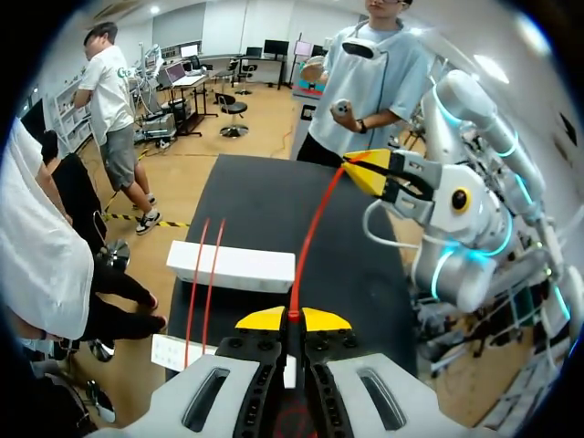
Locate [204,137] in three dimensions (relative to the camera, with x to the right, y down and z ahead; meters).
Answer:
(-1.141, -1.097, 2.049)

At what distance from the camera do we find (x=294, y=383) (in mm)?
260

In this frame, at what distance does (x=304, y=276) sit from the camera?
0.51 meters

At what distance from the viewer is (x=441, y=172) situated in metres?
0.18

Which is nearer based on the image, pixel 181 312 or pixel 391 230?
pixel 181 312

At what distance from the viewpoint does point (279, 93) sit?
129.85 inches

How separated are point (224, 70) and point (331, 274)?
3198mm

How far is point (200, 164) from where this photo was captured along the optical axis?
69.43 inches

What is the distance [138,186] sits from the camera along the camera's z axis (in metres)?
1.04

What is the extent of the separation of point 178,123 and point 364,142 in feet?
8.09

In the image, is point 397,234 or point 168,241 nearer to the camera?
point 168,241

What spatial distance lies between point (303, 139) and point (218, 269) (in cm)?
161.5

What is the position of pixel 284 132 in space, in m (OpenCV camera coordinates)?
(-0.157, -1.214, 2.340)

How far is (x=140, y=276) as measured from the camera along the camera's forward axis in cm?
104.6

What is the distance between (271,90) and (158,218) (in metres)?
3.51

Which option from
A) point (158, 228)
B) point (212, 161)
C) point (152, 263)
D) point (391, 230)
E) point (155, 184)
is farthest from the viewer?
point (212, 161)

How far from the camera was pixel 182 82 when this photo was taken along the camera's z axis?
1397 millimetres
